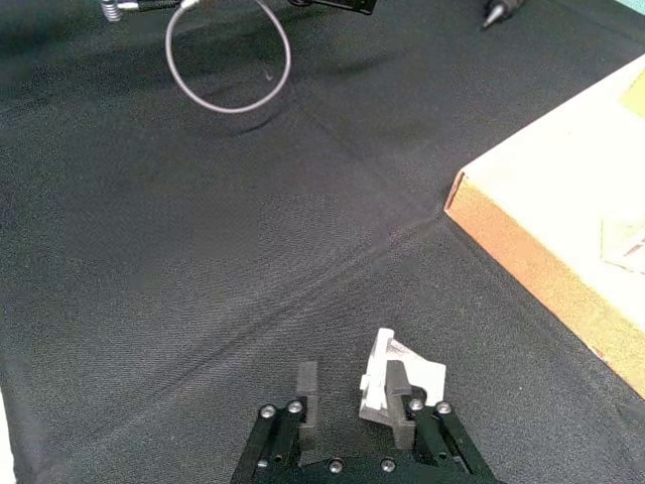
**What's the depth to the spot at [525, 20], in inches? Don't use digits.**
fifteen inches

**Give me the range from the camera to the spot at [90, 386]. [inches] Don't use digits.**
eight inches

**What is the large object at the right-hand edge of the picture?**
It appears to be a cardboard box with a pale top and an orange-brown side.

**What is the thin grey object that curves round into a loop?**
It appears to be a cable or a piece of flexible tubing.

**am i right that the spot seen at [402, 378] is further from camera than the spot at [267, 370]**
no

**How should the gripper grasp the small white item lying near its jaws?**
Align the jaws around it, then close gently.

